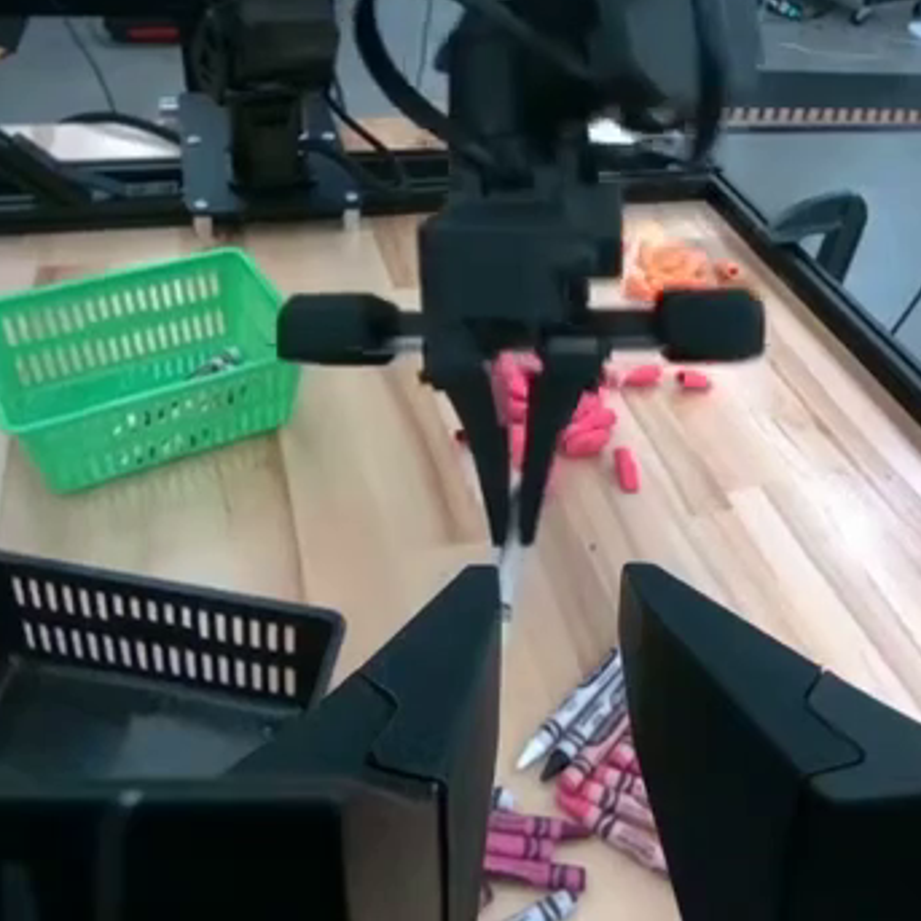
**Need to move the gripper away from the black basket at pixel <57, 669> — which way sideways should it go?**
right

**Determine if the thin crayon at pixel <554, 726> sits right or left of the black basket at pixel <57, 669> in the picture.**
right

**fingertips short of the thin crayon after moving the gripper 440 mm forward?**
no

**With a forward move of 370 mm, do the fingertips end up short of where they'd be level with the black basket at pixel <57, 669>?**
no

